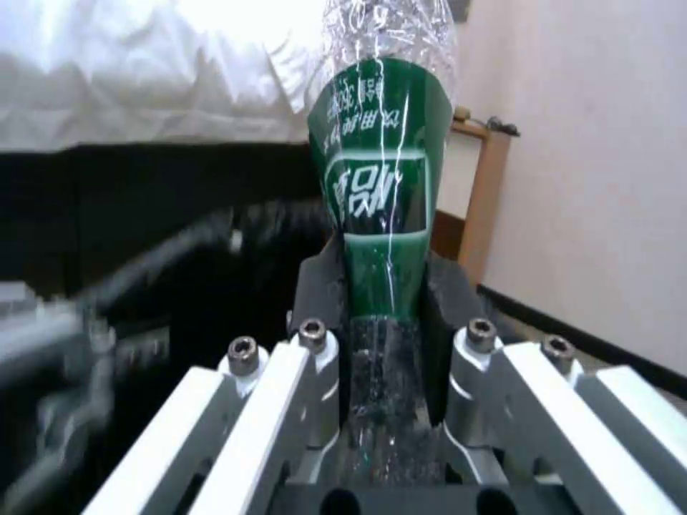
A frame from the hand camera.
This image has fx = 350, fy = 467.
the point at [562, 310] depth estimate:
108.6 centimeters
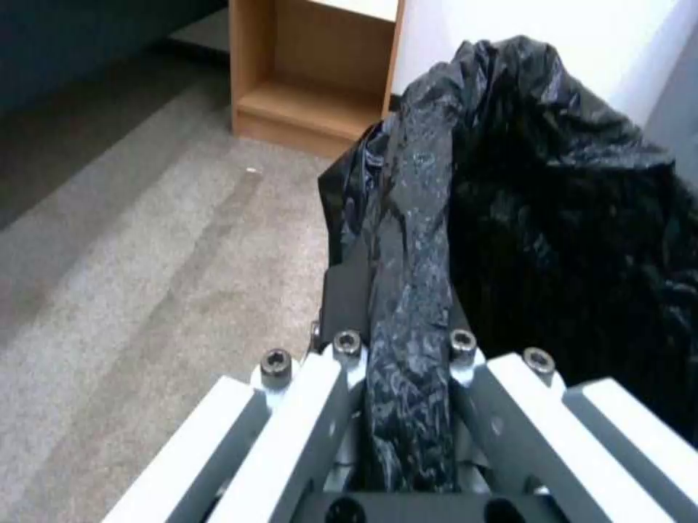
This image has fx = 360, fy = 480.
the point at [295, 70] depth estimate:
113.5 centimeters
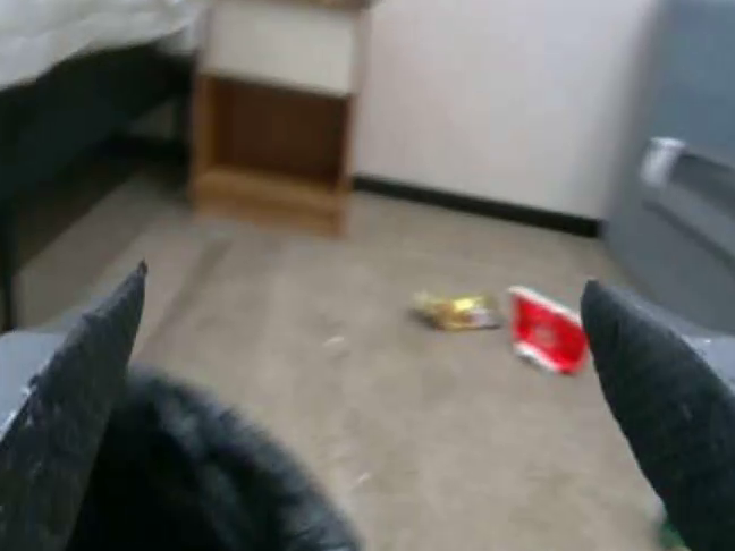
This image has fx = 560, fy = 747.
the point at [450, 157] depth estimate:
178.0 centimeters
